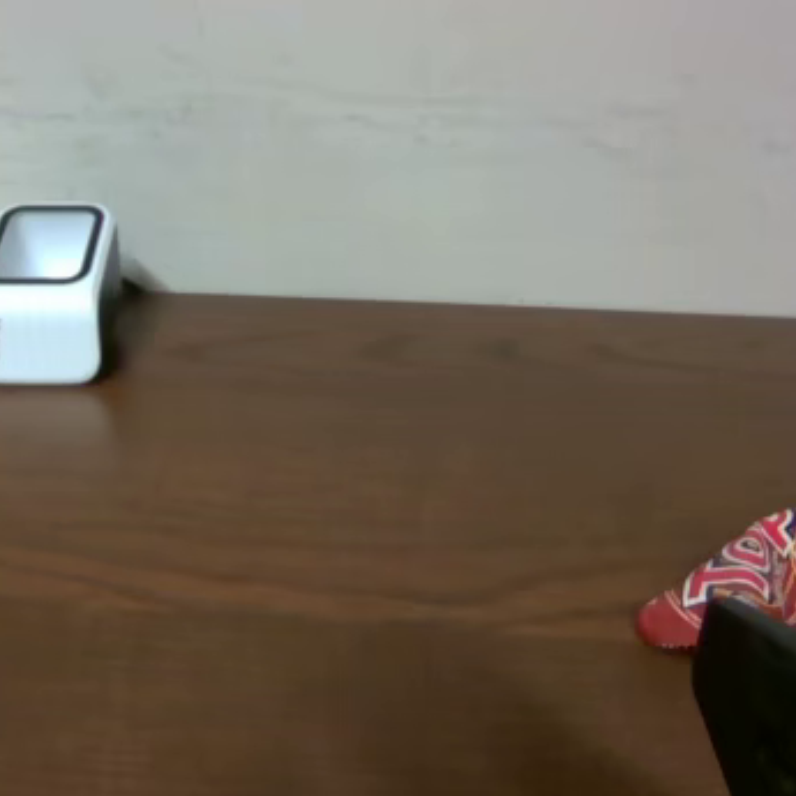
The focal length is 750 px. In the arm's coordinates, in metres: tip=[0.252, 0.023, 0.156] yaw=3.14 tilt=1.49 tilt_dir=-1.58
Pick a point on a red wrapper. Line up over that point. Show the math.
Red wrapper: at (787, 561)
Where the gripper would land: below the image
Gap right in the image: about 0.211 m
Gap up in the image: about 0.178 m
Image right, in the arm's axes = (cos(yaw), sin(yaw)) = (cos(3.14), sin(3.14)) = (-1.000, 0.002)
Image up, in the arm's axes = (-sin(yaw), cos(yaw)) = (-0.002, -1.000)
Move = gap right * image right + gap up * image up = 0.211 * (-1.000, 0.002) + 0.178 * (-0.002, -1.000) = (-0.211, -0.178) m
New position = tip + move = (0.252, 0.023) + (-0.211, -0.178) = (0.041, -0.155) m
Distance to move = sqrt((-0.211)^2 + (-0.178)^2) = 0.276 m
Already lined up (within 0.02 m)? 0.276 >= 0.02, so no
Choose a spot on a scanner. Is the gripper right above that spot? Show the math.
Scanner: at (42, 294)
Where the gripper would land: below the image
Gap right in the image: about -0.158 m
Gap up in the image: about 0.377 m
Image right, in the arm's axes = (cos(yaw), sin(yaw)) = (cos(3.14), sin(3.14)) = (-1.000, 0.002)
Image up, in the arm's axes = (-sin(yaw), cos(yaw)) = (-0.002, -1.000)
Move = gap right * image right + gap up * image up = -0.158 * (-1.000, 0.002) + 0.377 * (-0.002, -1.000) = (0.157, -0.377) m
New position = tip + move = (0.252, 0.023) + (0.157, -0.377) = (0.409, -0.354) m
Distance to move = sqrt(0.157^2 + (-0.377)^2) = 0.408 m
Lined up (within 0.02 m)? 0.408 >= 0.02, so no
